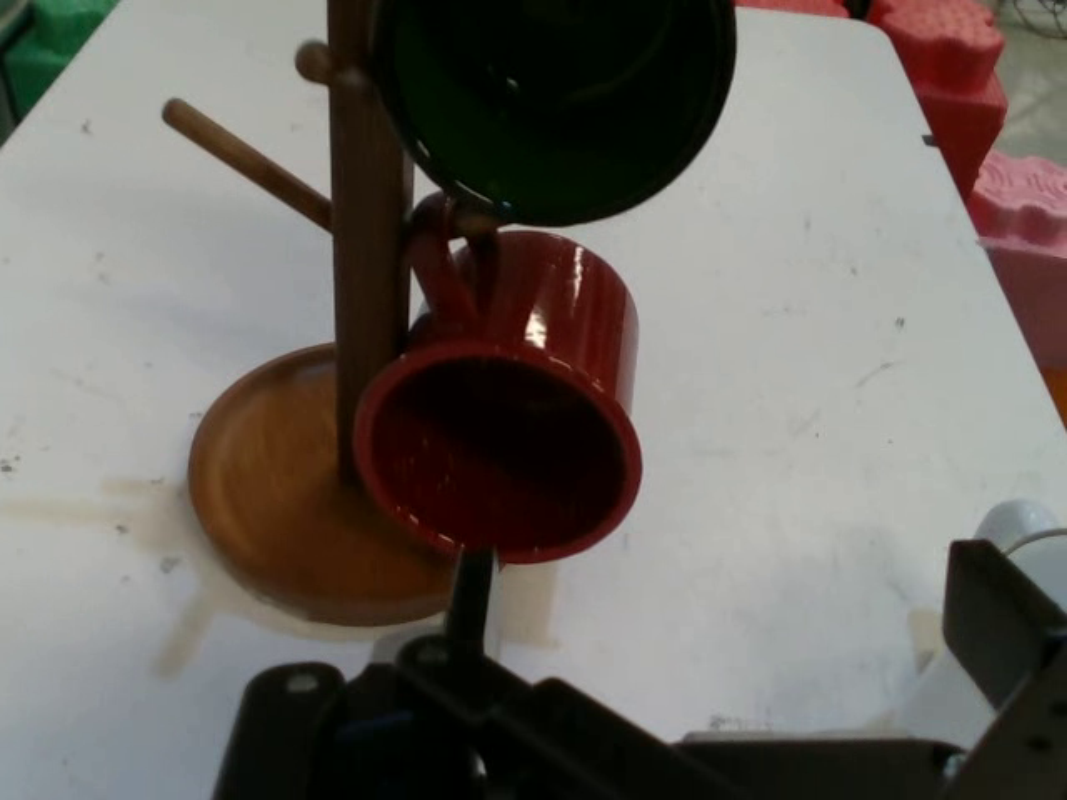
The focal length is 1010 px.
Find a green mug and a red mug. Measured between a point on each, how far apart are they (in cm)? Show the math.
Green mug: pixel (557, 102), depth ≈ 33.0 cm
Red mug: pixel (509, 419), depth ≈ 43.4 cm
Difference across the image ≈ 10.7 cm
Depth difference = 43.4 - 33.0 = 10.4 cm
Distance = sqrt(difference across the image^2 + depth difference^2) = sqrt(10.7^2 + 10.4^2) = 14.9 cm
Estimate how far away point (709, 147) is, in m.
0.680
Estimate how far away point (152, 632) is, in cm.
38.2
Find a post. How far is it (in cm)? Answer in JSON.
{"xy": [367, 250], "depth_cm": 33.1}
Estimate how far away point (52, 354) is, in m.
0.482
